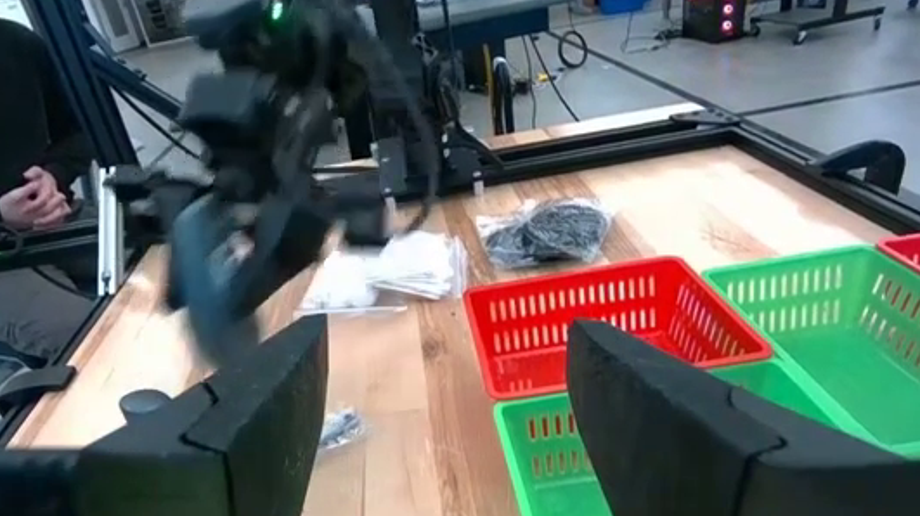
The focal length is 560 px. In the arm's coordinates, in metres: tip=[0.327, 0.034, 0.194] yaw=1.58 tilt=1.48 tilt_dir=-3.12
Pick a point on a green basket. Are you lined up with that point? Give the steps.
Green basket: pixel (849, 314)
Going straight down, the gripper lands: below the picture
Gap right in the picture ≈ 0.264 m
Gap up in the picture ≈ 0.224 m
Picture right, in the arm's axes = (cos(yaw), sin(yaw)) = (cos(1.58), sin(1.58)) = (-0.009, 1.000)
Picture up, in the arm's axes = (-sin(yaw), cos(yaw)) = (-1.000, -0.009)
Move = gap right × picture right + gap up × picture up = 0.264 × (-0.009, 1.000) + 0.224 × (-1.000, -0.009) = (-0.226, 0.262) m
New position = tip + move = (0.327, 0.034) + (-0.226, 0.262) = (0.101, 0.296) m
Distance to move = √((-0.226)² + 0.262²) = 0.346 m
Lined up (within 0.02 m)? 0.346 ≥ 0.02, so no
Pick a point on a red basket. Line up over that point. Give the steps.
Red basket: pixel (648, 295)
Going straight down, the gripper lands: below the picture
Gap right in the picture ≈ 0.143 m
Gap up in the picture ≈ 0.255 m
Picture right, in the arm's axes = (cos(yaw), sin(yaw)) = (cos(1.58), sin(1.58)) = (-0.009, 1.000)
Picture up, in the arm's axes = (-sin(yaw), cos(yaw)) = (-1.000, -0.009)
Move = gap right × picture right + gap up × picture up = 0.143 × (-0.009, 1.000) + 0.255 × (-1.000, -0.009) = (-0.256, 0.141) m
New position = tip + move = (0.327, 0.034) + (-0.256, 0.141) = (0.071, 0.175) m
Distance to move = √((-0.256)² + 0.141²) = 0.292 m
Lined up before moving (within 0.02 m)? 0.292 ≥ 0.02, so no
